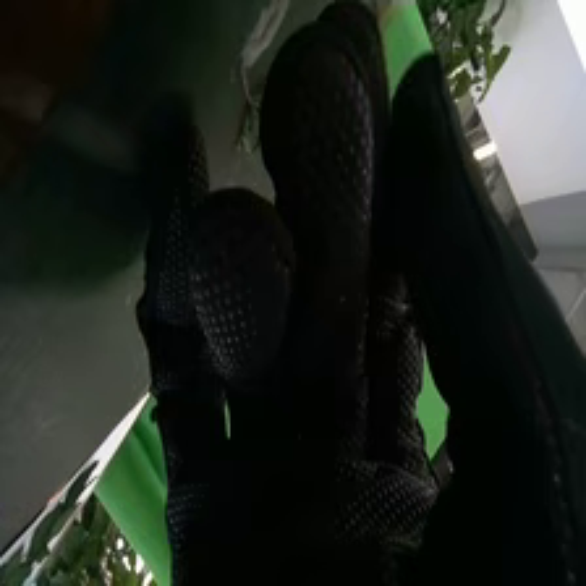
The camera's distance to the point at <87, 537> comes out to 2.45 meters.
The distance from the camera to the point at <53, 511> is 0.24 meters.
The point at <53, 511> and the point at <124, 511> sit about 1.41 meters from each other.
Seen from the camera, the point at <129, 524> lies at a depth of 1.40 meters.
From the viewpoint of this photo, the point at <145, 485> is 1.45 meters away.
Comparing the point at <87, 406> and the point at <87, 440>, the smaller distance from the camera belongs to the point at <87, 406>.
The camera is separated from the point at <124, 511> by 1.40 meters.
